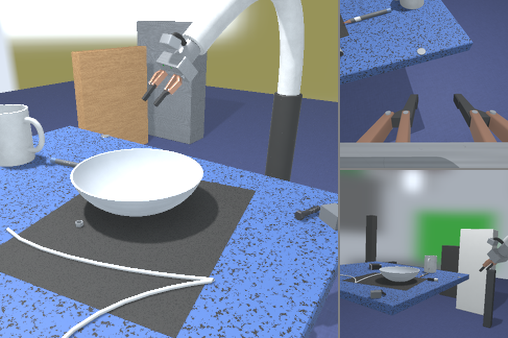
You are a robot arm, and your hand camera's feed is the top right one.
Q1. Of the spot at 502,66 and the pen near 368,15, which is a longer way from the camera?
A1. the spot at 502,66

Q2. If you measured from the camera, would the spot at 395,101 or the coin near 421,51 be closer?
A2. the coin near 421,51

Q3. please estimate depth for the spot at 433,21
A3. 29.3 cm

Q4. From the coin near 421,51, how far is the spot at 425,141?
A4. 76.3 cm

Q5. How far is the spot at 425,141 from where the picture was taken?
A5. 80.0 cm

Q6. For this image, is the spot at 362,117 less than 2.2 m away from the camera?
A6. yep

